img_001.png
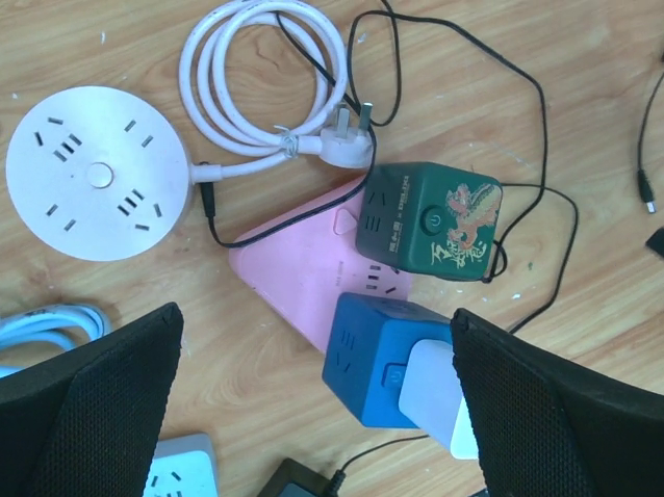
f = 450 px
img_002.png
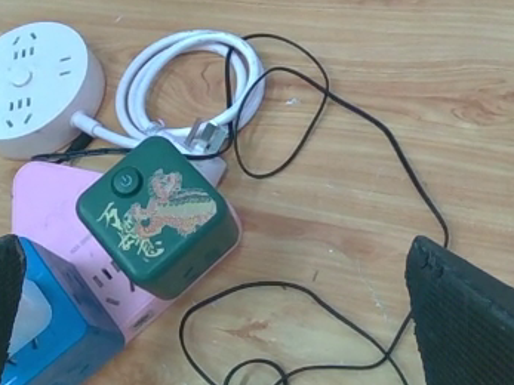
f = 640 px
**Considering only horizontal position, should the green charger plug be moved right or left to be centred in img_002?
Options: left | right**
right

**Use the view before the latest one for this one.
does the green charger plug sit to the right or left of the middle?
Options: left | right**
right

